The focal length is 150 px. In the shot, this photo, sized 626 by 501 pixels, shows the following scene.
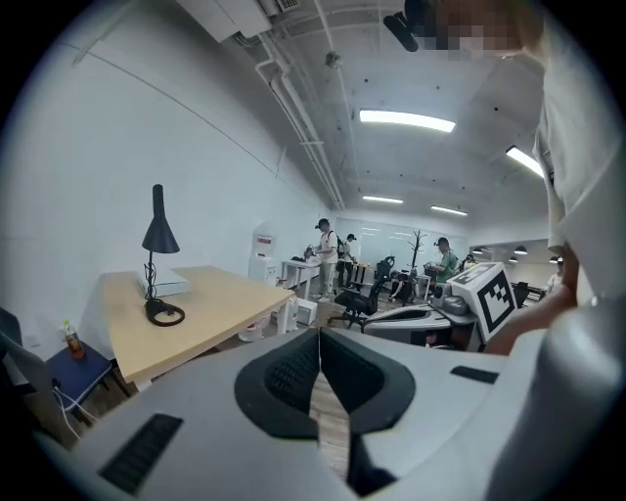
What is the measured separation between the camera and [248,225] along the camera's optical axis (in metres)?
1.834

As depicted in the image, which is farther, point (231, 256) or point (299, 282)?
point (299, 282)

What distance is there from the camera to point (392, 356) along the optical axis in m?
0.063

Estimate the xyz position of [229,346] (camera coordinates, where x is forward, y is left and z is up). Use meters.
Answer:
(1.265, 0.908, -0.994)

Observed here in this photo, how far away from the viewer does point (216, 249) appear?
141.5cm

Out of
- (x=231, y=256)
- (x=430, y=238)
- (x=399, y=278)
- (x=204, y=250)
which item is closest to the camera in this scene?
(x=204, y=250)

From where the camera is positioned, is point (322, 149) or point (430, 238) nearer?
point (322, 149)

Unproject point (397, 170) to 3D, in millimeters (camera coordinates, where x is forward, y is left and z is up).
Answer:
(3772, -2458, 2462)

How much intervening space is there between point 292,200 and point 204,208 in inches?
72.96

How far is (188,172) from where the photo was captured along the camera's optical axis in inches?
37.54

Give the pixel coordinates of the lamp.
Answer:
(158,230)

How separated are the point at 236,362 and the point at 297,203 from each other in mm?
3203

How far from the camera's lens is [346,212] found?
208.95 inches

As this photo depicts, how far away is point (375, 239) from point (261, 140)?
4.596 meters

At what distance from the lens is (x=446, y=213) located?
14.460 ft

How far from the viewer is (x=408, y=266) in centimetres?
482.4

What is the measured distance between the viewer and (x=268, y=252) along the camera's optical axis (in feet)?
6.446

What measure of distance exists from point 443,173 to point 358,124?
2.866 m
